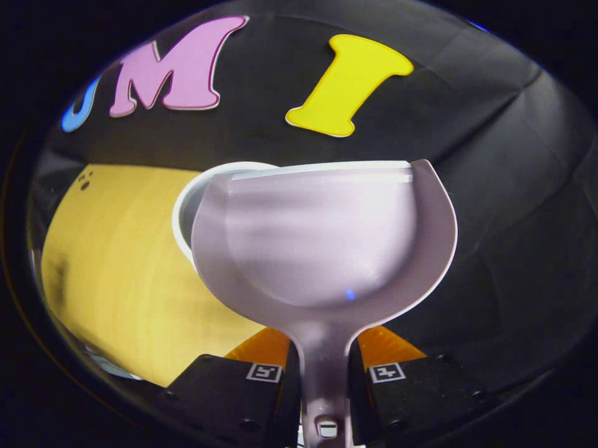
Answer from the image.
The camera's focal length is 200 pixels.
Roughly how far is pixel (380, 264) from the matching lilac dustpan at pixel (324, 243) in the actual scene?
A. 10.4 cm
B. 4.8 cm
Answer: B
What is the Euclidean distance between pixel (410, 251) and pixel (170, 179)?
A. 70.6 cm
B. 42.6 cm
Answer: A
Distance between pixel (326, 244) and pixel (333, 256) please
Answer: 1.2 cm
